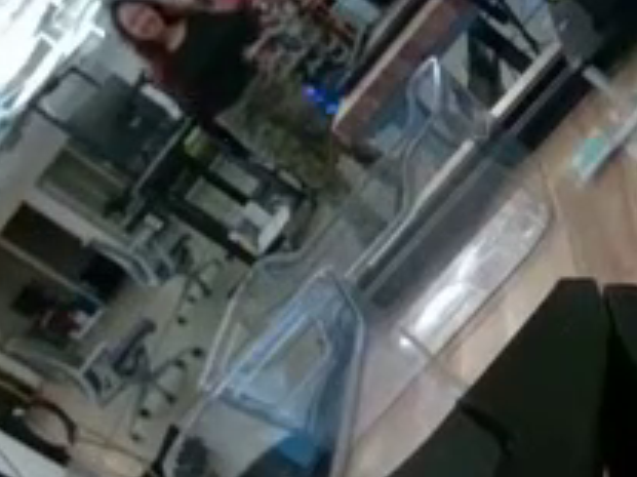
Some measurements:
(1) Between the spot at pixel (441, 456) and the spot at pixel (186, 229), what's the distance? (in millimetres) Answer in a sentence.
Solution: distance from the spot at pixel (441, 456) to the spot at pixel (186, 229) is roughly 5040mm
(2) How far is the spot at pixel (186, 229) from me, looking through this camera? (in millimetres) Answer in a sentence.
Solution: The estimated depth of the spot at pixel (186, 229) from the camera is 5069mm.
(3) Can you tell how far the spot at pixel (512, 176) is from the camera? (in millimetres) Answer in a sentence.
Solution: From the lens, the spot at pixel (512, 176) is about 851mm away.
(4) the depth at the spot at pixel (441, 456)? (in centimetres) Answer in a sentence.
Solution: The spot at pixel (441, 456) has a depth from the camera of 6.7cm.
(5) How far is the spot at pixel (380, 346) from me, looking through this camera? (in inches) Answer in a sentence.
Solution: The distance between the lens and the spot at pixel (380, 346) is 28.9in.
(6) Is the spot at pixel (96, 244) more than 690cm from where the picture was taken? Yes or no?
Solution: No.
